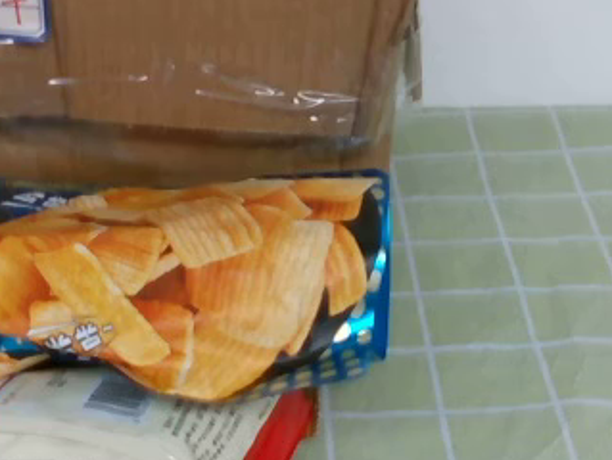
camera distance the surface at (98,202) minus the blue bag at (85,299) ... 82 millimeters
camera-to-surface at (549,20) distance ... 689 millimeters
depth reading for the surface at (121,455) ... 375 millimeters
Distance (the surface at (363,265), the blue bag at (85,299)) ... 99 millimeters
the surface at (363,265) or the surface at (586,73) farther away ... the surface at (586,73)
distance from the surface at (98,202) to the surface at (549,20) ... 327 millimeters
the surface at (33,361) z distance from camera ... 421 millimeters
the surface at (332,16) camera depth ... 461 millimeters
